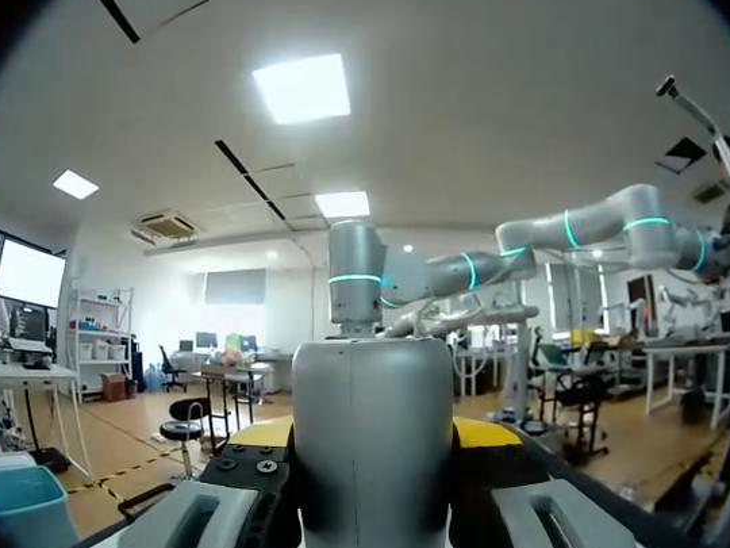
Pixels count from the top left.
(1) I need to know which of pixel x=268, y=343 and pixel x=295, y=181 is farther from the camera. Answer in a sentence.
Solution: Pixel x=268, y=343 lies farther out.
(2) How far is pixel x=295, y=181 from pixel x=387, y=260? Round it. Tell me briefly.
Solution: Somewhere around 2.7 meters.
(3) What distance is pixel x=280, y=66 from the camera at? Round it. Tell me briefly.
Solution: Looks like 1.4 meters.
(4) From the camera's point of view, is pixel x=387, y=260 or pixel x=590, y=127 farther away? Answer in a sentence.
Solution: Pixel x=590, y=127 is farther.
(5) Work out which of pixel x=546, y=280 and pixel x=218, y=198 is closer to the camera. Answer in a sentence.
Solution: Pixel x=218, y=198 is nearer.
